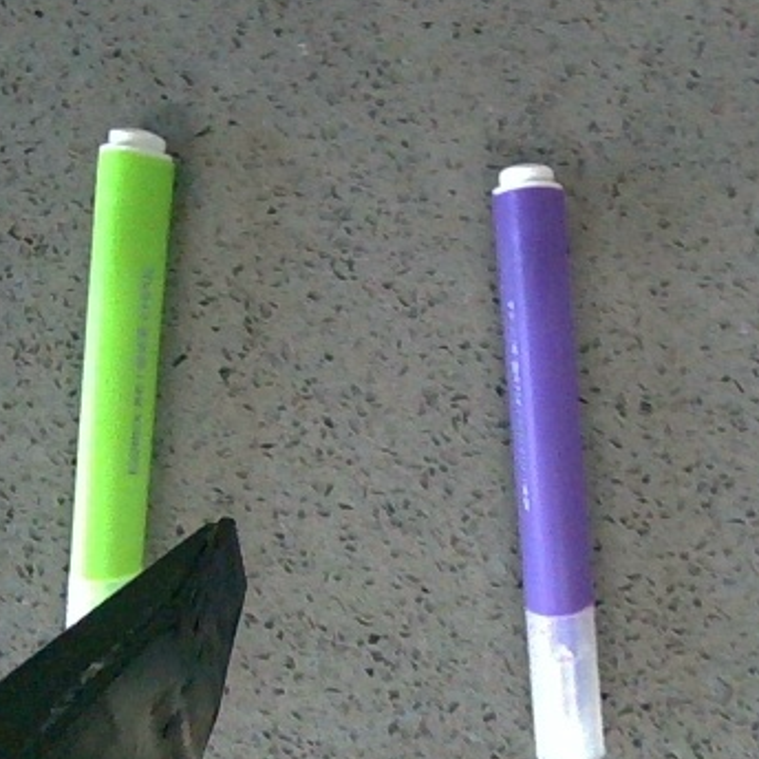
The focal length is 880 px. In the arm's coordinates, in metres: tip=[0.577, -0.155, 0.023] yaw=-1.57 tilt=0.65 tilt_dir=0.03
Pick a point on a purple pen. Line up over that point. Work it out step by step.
Purple pen: at (532, 232)
Going straight down, the gripper lands at: (550, 522)
Offset right in the image: about -0.005 m
Offset up in the image: about 0.062 m
Image right, in the arm's axes = (cos(yaw), sin(yaw)) = (cos(-1.57), sin(-1.57)) = (0.001, -1.000)
Image up, in the arm's axes = (-sin(yaw), cos(yaw)) = (1.000, 0.001)
Move = offset right * image right + offset up * image up = -0.005 * (0.001, -1.000) + 0.062 * (1.000, 0.001) = (0.062, 0.005) m
Target = tip + move = (0.577, -0.155) + (0.062, 0.005) = (0.639, -0.150) m
Length of the move = sqrt(0.062^2 + 0.005^2) = 0.062 m
Already lined up (within 0.02 m)? 0.062 >= 0.02, so no
